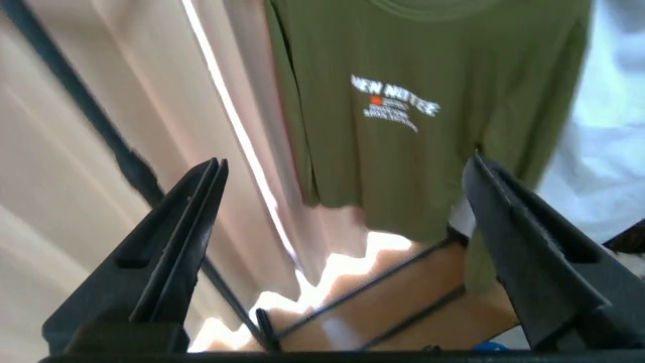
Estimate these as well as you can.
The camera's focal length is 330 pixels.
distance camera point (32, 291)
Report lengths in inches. 24.8 inches
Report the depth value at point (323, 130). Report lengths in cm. 63.5 centimeters
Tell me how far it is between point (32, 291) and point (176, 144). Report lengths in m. 0.400 meters
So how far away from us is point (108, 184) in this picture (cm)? 58.6 centimeters
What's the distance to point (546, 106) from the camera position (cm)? 40.1 centimeters
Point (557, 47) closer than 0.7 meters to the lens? yes
